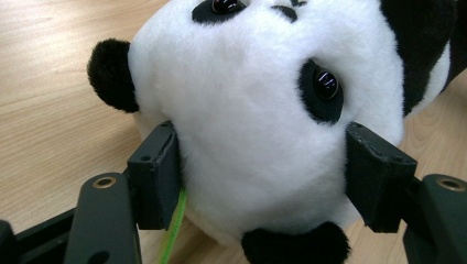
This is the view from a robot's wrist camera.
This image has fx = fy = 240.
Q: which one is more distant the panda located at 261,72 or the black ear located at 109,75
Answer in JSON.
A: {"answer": "black ear"}
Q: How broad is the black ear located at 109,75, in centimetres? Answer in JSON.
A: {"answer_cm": 1.7}
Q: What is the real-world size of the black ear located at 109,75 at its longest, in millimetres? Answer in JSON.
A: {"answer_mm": 26}
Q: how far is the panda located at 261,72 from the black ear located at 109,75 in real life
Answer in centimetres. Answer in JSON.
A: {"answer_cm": 6.1}
